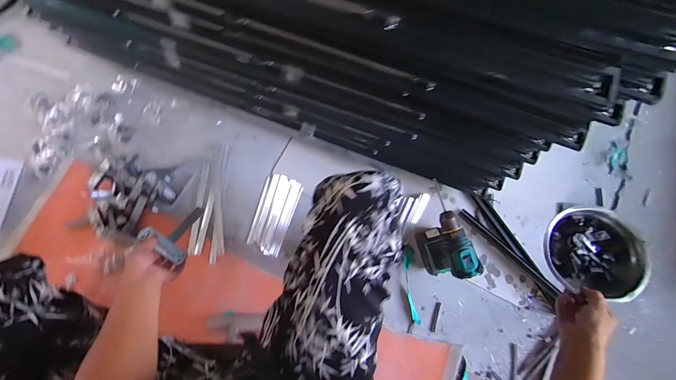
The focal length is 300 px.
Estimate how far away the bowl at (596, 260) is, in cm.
57.1
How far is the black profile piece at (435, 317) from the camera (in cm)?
82.7
